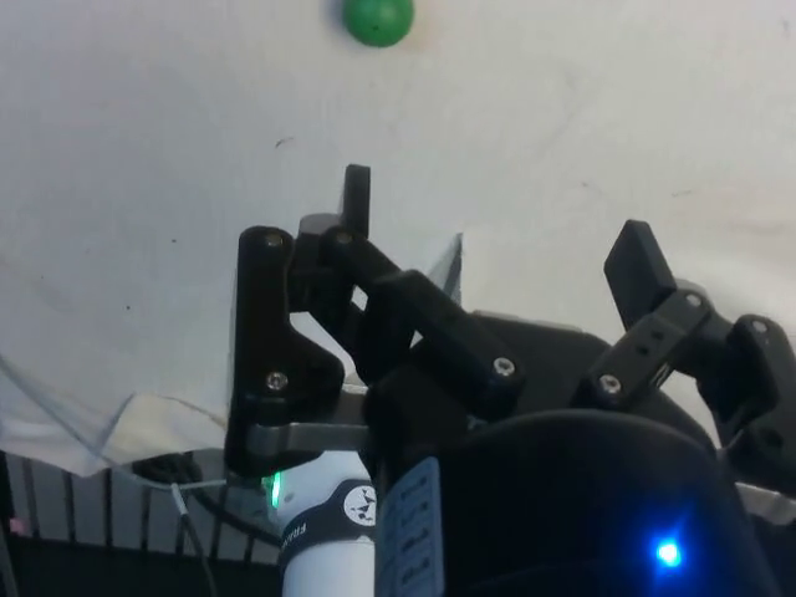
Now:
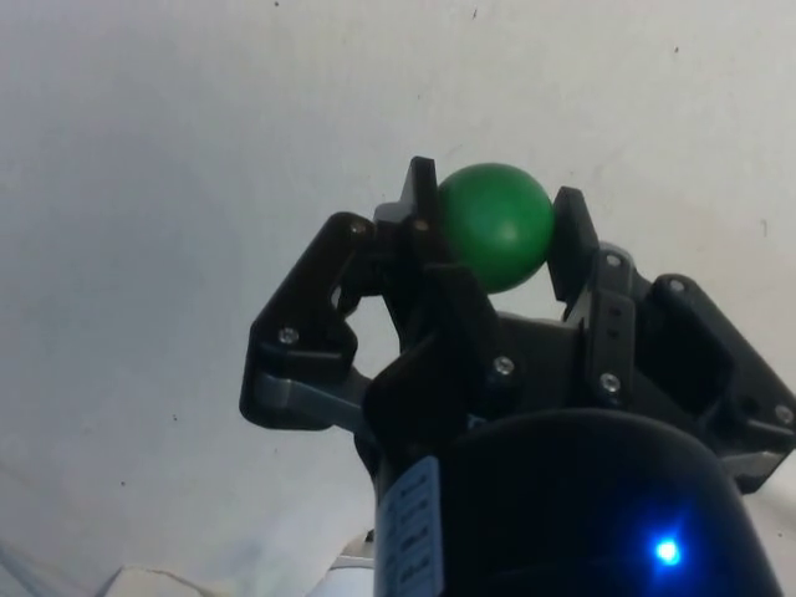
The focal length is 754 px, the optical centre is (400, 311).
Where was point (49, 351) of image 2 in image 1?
[40, 168]
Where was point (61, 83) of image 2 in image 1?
out of view
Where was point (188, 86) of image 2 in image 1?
out of view
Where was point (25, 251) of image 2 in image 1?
[5, 58]
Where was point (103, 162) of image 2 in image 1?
out of view
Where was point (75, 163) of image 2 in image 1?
out of view
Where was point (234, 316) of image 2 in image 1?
[222, 130]
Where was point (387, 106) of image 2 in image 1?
out of view
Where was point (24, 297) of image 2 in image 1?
[9, 109]
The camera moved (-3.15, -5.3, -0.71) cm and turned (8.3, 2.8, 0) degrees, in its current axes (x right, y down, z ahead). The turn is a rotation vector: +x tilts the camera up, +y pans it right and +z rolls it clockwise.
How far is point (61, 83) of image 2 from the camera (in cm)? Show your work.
In image 1: out of view, so can't triangulate
Estimated depth ≈ 45.6 cm
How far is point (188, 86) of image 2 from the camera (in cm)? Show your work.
In image 1: out of view, so can't triangulate
Estimated depth ≈ 46.0 cm
